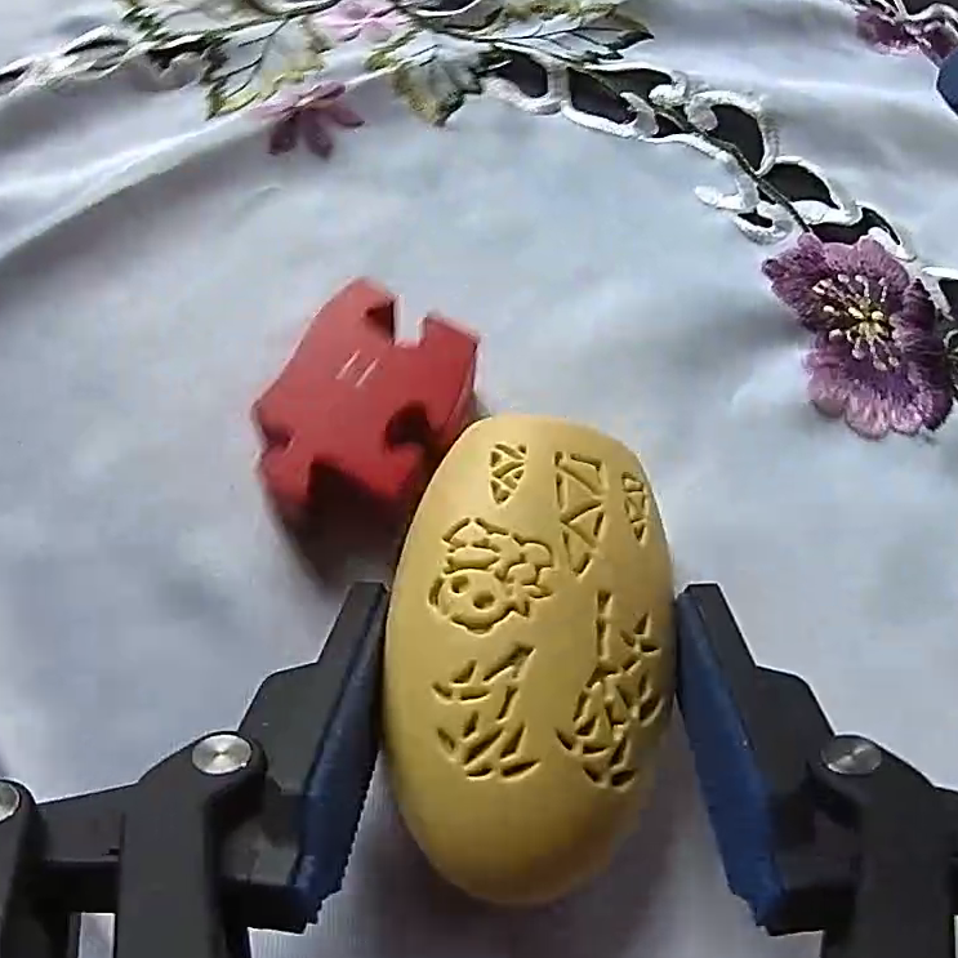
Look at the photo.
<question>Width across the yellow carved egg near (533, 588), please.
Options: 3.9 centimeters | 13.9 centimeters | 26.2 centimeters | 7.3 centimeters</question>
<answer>3.9 centimeters</answer>
